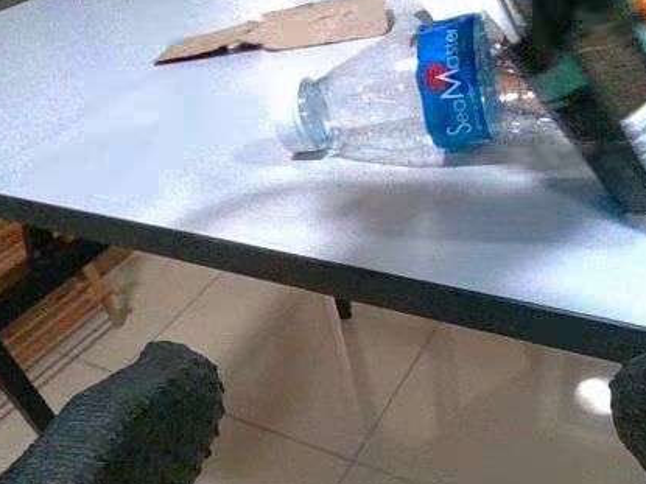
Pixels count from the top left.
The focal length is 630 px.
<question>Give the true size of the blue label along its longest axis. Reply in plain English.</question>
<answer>around 4.8 cm</answer>
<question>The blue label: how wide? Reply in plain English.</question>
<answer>2.8 cm, roughly.</answer>
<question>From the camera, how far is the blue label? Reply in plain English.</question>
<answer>Maybe 24.0 cm.</answer>
